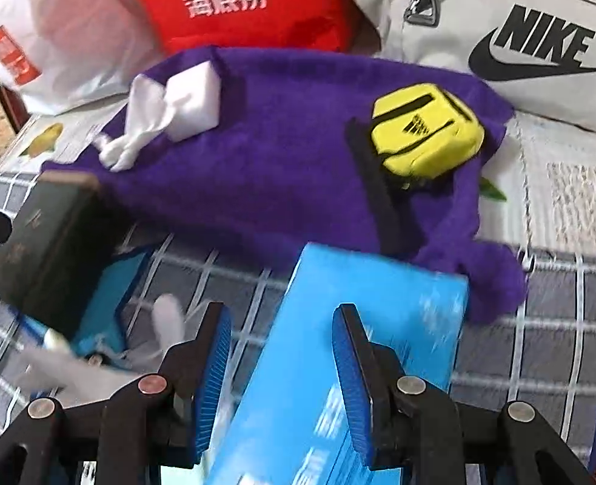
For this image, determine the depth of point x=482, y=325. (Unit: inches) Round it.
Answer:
8 inches
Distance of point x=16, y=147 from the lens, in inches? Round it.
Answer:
17 inches
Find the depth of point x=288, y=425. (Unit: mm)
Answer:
145 millimetres
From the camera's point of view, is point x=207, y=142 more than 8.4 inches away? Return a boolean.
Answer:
True
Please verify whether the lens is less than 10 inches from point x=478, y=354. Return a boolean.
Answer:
True
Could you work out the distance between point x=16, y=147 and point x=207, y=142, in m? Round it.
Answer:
0.35 metres
